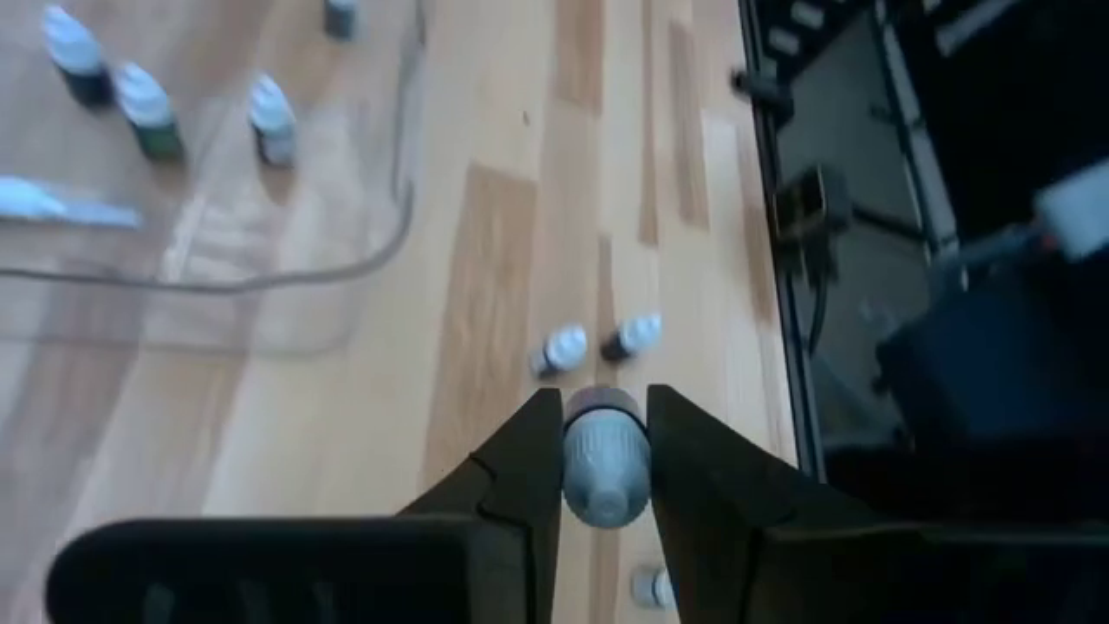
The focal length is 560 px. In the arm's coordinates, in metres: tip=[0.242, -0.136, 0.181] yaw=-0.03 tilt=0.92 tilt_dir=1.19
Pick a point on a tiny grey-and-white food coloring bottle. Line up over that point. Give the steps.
Tiny grey-and-white food coloring bottle: pixel (633, 338)
Spot straight below the gripper: (611, 415)
Gap right in the image ≈ 0.096 m
Gap up in the image ≈ 0.101 m
Image right, in the arm's axes = (cos(yaw), sin(yaw)) = (cos(-0.03), sin(-0.03)) = (1.000, -0.030)
Image up, in the arm's axes = (-sin(yaw), cos(yaw)) = (0.030, 1.000)
Move = gap right · image right + gap up · image up = 0.096 · (1.000, -0.030) + 0.101 · (0.030, 1.000) = (0.099, 0.098) m
Target = tip + move = (0.242, -0.136) + (0.099, 0.098) = (0.341, -0.038) m
Length of the move = √(0.099² + 0.098²) = 0.139 m
Lined up before the move (within 0.02 m)? 0.139 ≥ 0.02, so no
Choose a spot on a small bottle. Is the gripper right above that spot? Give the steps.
Small bottle: pixel (71, 42)
Spot straight below the gripper: (611, 415)
Gap right in the image ≈ -0.185 m
Gap up in the image ≈ 0.187 m
Image right, in the arm's axes = (cos(yaw), sin(yaw)) = (cos(-0.03), sin(-0.03)) = (1.000, -0.030)
Image up, in the arm's axes = (-sin(yaw), cos(yaw)) = (0.030, 1.000)
Move = gap right · image right + gap up · image up = -0.185 · (1.000, -0.030) + 0.187 · (0.030, 1.000) = (-0.179, 0.193) m
Target = tip + move = (0.242, -0.136) + (-0.179, 0.193) = (0.063, 0.057) m
Length of the move = √((-0.179)² + 0.193²) = 0.263 m
Lined up (within 0.02 m)? 0.263 ≥ 0.02, so no
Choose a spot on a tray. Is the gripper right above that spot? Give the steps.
Tray: pixel (260, 243)
Spot straight below the gripper: (611, 415)
Gap right in the image ≈ -0.097 m
Gap up in the image ≈ 0.132 m
Image right, in the arm's axes = (cos(yaw), sin(yaw)) = (cos(-0.03), sin(-0.03)) = (1.000, -0.030)
Image up, in the arm's axes = (-sin(yaw), cos(yaw)) = (0.030, 1.000)
Move = gap right · image right + gap up · image up = -0.097 · (1.000, -0.030) + 0.132 · (0.030, 1.000) = (-0.093, 0.135) m
Target = tip + move = (0.242, -0.136) + (-0.093, 0.135) = (0.149, -0.001) m
Length of the move = √((-0.093)² + 0.135²) = 0.164 m
Lined up (within 0.02 m)? 0.164 ≥ 0.02, so no
